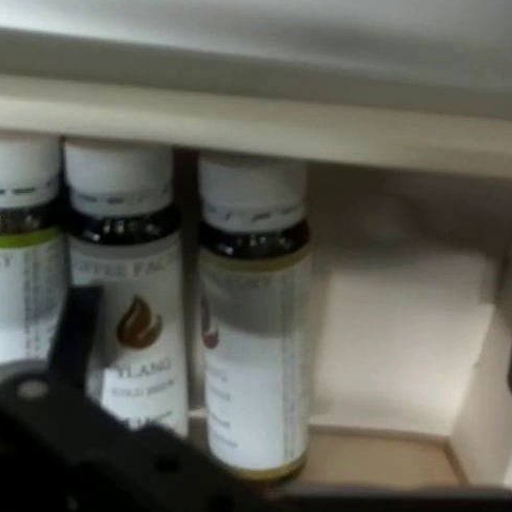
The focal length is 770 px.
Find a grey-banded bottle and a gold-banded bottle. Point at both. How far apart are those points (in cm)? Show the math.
Grey-banded bottle: pixel (137, 303), depth ~ 16.1 cm
Gold-banded bottle: pixel (257, 356), depth ~ 16.4 cm
Offset in the image plane ~ 2.8 cm
Depth offset = 16.4 - 16.1 = 0.3 cm
Distance = sqrt(offset in the image plane**2 + depth offset**2) = sqrt(2.8**2 + 0.3**2) = 2.8 cm
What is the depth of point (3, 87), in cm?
14.9
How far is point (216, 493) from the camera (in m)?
0.087
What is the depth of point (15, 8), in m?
0.160
